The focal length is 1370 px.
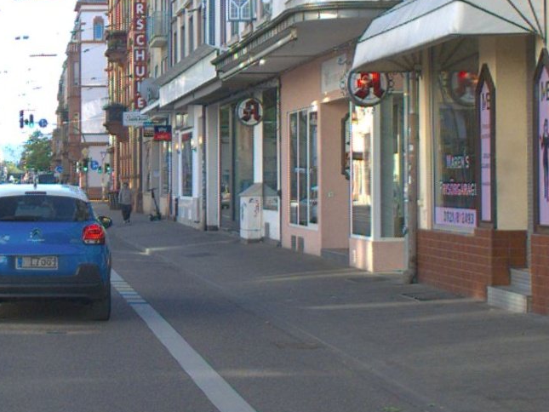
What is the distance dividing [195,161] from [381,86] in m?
26.1

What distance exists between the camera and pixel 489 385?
35.2 feet

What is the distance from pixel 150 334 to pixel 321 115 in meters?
12.2

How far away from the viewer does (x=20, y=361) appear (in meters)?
11.8

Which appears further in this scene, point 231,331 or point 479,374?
point 231,331

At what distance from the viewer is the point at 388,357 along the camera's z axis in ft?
40.6

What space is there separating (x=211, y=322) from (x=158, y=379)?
4648 millimetres

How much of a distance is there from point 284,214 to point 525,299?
14529mm

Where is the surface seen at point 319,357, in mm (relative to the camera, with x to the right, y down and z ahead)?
(388, 1288, 12592)

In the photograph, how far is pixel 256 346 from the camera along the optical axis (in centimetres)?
1335

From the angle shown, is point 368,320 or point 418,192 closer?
point 368,320

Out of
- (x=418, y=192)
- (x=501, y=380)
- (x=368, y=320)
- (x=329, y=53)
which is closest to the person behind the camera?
(x=501, y=380)

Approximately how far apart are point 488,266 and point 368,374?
5.48 meters

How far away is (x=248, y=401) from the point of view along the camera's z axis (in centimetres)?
976

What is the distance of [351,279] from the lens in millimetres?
20762

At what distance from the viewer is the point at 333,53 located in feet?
80.8

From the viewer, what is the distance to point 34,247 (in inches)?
570

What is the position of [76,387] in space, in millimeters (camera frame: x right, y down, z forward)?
(-1501, 1319, 10408)

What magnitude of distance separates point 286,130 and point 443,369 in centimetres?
1800

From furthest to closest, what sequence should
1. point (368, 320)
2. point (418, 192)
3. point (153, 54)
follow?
point (153, 54)
point (418, 192)
point (368, 320)

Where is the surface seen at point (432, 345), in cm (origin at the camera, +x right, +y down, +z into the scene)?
(143, 121, 1305)

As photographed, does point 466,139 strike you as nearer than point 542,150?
No

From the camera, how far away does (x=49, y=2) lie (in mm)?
51676
